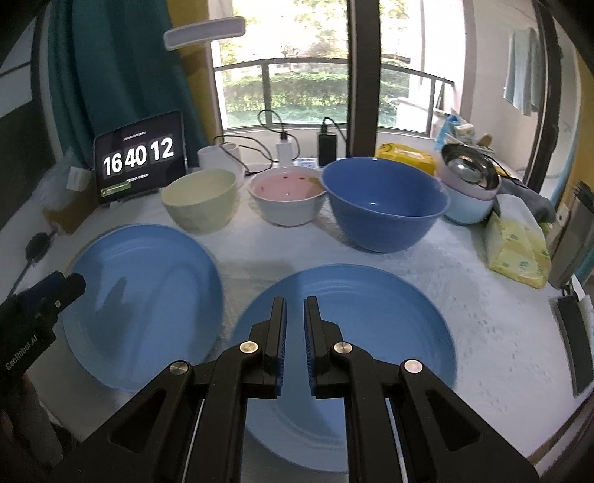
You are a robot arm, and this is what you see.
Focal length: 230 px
Input: Let me know whether pixel (277, 78) is farther from the camera than 3000 mm. True or false?
Output: False
Input: Let me know whether pixel (416, 220) is farther from the camera than 100 mm. True or false?
Output: True
Input: Let me know whether pixel (385, 76) is farther from the camera than 970 mm. True or false?
Output: True
